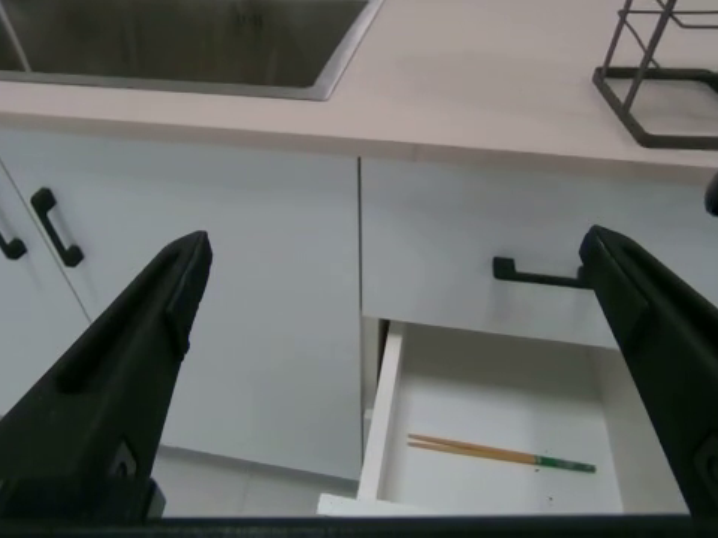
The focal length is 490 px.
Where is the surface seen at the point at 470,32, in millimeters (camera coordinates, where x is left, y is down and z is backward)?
(-142, -303, -630)

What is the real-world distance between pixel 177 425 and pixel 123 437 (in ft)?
2.621

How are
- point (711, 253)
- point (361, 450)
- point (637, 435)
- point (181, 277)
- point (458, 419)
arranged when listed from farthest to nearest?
point (361, 450) → point (458, 419) → point (637, 435) → point (711, 253) → point (181, 277)

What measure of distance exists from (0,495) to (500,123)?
0.425m

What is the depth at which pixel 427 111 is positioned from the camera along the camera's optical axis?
438 mm

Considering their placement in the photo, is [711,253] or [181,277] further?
[711,253]

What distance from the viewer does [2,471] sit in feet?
0.213

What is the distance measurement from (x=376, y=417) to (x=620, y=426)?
320mm

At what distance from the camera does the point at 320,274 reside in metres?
0.525

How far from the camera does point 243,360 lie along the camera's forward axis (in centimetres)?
65.2

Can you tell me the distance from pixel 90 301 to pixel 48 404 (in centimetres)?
62.6

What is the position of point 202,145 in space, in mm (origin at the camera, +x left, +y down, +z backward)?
(141, -111, -445)

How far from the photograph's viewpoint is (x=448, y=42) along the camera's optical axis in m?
0.598

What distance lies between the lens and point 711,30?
65.4 centimetres

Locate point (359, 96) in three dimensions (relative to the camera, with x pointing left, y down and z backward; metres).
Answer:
(0.000, -0.162, -0.465)

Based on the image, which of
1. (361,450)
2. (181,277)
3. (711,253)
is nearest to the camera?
(181,277)

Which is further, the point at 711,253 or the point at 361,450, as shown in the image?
the point at 361,450

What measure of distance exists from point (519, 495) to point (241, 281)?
41.4cm

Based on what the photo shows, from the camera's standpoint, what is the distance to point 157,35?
812 millimetres

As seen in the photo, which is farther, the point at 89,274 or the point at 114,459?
the point at 89,274

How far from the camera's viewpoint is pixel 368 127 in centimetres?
41.4

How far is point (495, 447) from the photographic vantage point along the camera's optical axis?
2.029 ft

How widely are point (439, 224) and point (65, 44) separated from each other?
776 millimetres
